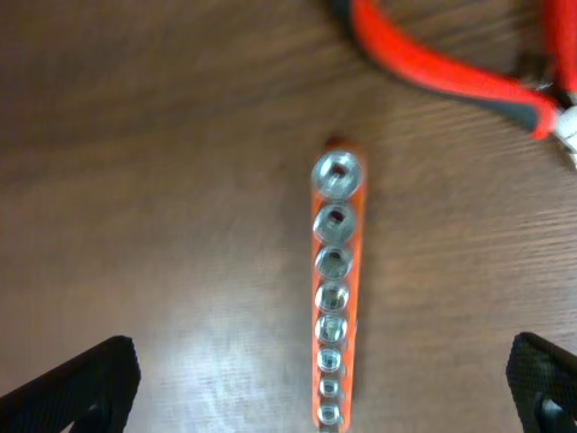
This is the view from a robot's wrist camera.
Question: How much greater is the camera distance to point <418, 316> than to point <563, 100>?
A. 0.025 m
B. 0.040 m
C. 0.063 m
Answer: B. 0.040 m

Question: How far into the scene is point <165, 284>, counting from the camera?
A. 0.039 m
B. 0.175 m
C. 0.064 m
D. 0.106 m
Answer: B. 0.175 m

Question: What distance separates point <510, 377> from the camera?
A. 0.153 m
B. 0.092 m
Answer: B. 0.092 m

